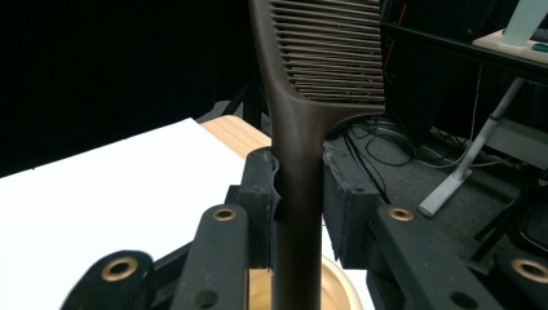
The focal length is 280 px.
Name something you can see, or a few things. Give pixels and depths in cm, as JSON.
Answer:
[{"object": "dark brown plastic comb", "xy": [304, 149], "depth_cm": 9.6}]

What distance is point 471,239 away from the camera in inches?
46.14

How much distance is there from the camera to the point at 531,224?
712 millimetres

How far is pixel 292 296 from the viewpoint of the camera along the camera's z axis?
0.10 meters

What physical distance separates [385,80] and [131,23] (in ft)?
5.16

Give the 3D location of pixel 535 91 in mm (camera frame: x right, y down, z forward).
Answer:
(1071, -260, 1142)

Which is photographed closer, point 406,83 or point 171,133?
point 171,133

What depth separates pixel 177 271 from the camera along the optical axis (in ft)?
0.22

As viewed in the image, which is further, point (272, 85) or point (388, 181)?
point (388, 181)

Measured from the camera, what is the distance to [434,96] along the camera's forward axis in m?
1.40

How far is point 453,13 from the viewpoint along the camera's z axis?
130.2cm

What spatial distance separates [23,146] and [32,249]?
45.6 cm

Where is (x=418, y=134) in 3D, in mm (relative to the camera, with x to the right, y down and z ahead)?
(798, -108, 1547)

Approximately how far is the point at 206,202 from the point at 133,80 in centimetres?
54.4

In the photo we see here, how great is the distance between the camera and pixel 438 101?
1.37 meters

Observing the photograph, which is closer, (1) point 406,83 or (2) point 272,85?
(2) point 272,85

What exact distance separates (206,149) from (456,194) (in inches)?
55.22

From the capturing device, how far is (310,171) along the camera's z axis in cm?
9.6
